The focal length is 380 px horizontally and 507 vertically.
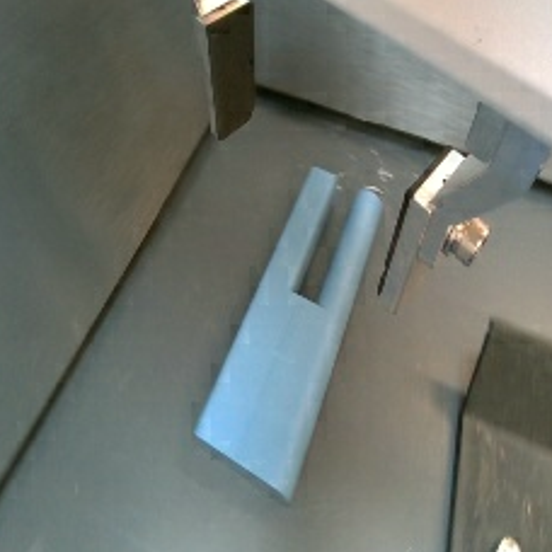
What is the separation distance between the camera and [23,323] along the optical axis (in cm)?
19.8

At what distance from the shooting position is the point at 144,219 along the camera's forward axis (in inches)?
9.81

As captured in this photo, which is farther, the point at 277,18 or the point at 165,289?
the point at 277,18

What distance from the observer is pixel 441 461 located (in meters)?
0.195

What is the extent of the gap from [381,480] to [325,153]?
0.178 metres

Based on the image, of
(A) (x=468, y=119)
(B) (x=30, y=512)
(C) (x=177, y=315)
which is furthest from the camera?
(A) (x=468, y=119)

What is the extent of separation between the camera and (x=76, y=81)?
0.224 meters

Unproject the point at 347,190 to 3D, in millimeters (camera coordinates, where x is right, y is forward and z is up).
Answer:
(52, 274, 47)

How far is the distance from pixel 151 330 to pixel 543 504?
216 mm

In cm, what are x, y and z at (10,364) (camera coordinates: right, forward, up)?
(-13.4, 19.3, -3.4)

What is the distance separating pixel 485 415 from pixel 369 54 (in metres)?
0.206

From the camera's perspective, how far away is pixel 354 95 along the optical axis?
11.47 inches

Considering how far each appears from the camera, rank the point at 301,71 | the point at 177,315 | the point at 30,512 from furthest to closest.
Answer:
the point at 301,71, the point at 177,315, the point at 30,512

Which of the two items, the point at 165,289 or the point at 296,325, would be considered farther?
the point at 165,289

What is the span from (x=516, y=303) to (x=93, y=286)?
0.258m

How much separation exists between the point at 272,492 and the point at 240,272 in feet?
0.342

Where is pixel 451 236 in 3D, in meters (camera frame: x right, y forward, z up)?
(0.052, 0.110, 0.009)

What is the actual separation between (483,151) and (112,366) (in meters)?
0.202

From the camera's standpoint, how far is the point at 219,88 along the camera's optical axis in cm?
15.7

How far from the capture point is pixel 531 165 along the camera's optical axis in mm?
84

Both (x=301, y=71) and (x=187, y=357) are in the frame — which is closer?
(x=187, y=357)

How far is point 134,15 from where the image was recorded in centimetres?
25.4

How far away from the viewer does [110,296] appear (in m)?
0.238
